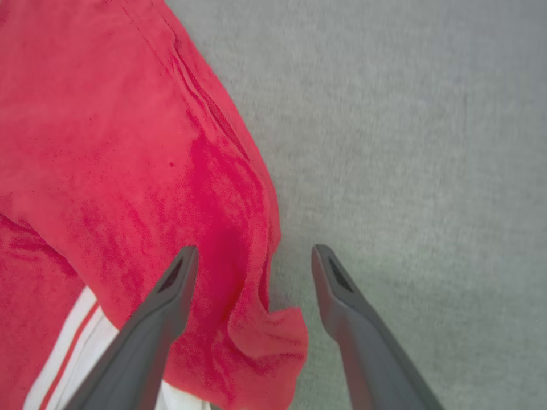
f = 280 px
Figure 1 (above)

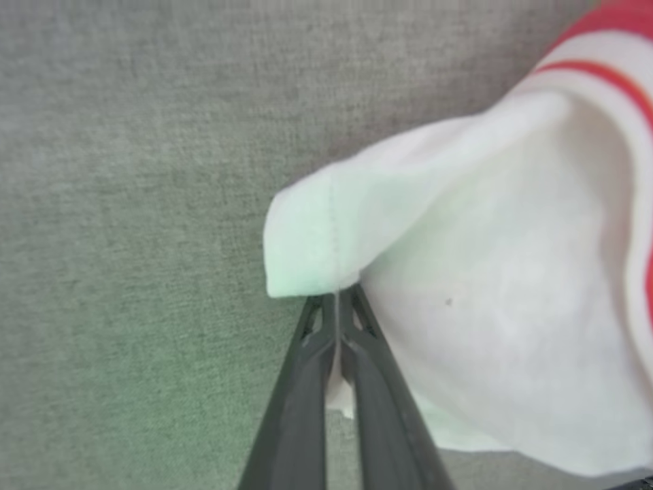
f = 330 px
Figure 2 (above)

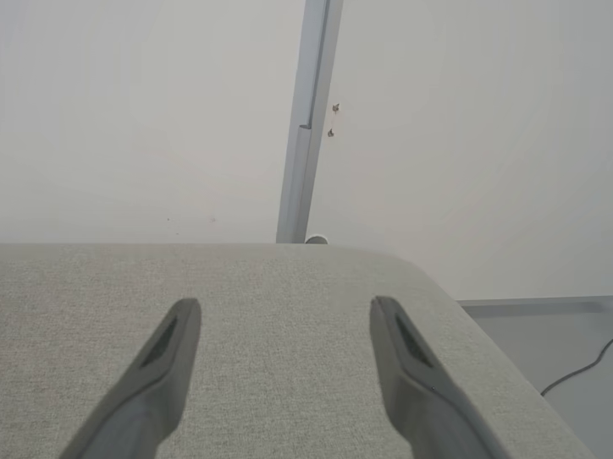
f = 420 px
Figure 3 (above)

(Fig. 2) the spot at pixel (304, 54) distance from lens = 8 cm
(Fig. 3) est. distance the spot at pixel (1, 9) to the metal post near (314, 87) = 40 cm
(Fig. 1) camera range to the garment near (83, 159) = 16 cm
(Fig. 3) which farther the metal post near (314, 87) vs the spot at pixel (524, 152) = The spot at pixel (524, 152)
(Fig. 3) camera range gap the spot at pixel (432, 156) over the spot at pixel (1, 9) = 34 cm
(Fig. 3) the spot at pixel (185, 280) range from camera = 38 cm
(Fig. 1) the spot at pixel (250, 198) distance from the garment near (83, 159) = 11 cm
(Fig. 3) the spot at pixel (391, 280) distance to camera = 47 cm
